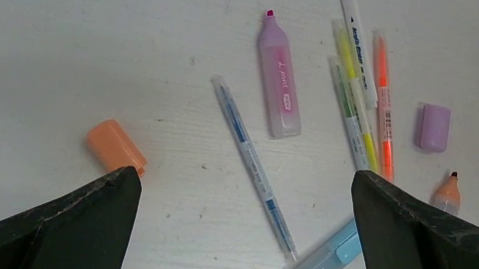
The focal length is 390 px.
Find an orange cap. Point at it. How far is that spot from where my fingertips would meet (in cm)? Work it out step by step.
Where the fingertips would meet: pixel (243, 178), depth ~ 14.9 cm
Orange cap: pixel (116, 145), depth ~ 26.1 cm
Forward = object depth - fingertip depth = 26.1 - 14.9 = 11.2 cm
Right of the fingertips ~ -8.9 cm
Down from the fingertips ~ -0.9 cm
Distance = sqrt(forward**2 + right**2 + down**2) = sqrt(11.2**2 + (-8.9)**2 + (-0.9)**2) = 14.3 cm
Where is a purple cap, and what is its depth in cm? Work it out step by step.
Position in the image: (432, 128)
Opposite edges: (431, 152), (436, 104)
Span in the image = sqrt((436 - 431)**2 + (152 - 104)**2) = 48 px
Actual span ~ 4.3 cm
Depth = focal length * actual span / span in the image = 390 * 4.3 / 48 = 34.9 cm
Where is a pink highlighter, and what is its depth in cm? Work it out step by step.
Position in the image: (277, 85)
Opposite edges: (267, 10), (286, 136)
Span in the image = sqrt((286 - 267)**2 + (136 - 10)**2) = 127 px
Actual span ~ 10.3 cm
Depth = focal length * actual span / span in the image = 390 * 10.3 / 127 = 31.6 cm
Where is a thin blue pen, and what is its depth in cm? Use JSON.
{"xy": [253, 165], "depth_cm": 30.2}
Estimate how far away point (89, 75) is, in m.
0.274
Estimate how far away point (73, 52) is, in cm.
27.3
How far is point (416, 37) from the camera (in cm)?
36.8
